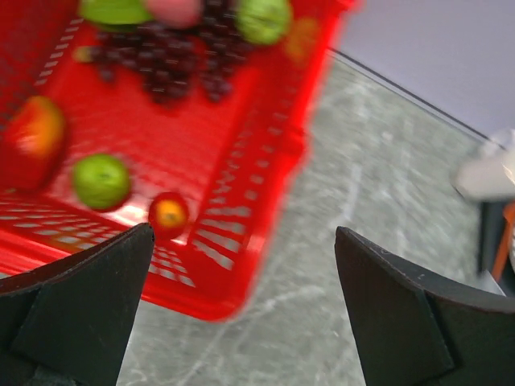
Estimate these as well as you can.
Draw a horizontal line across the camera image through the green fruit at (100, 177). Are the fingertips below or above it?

In the camera image, the fingertips are below the green fruit at (100, 177).

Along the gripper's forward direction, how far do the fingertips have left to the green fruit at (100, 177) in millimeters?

162 mm ahead.

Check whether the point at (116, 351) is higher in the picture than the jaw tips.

No.

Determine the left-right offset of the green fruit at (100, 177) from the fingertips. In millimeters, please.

Best guess: 175 mm to the left.

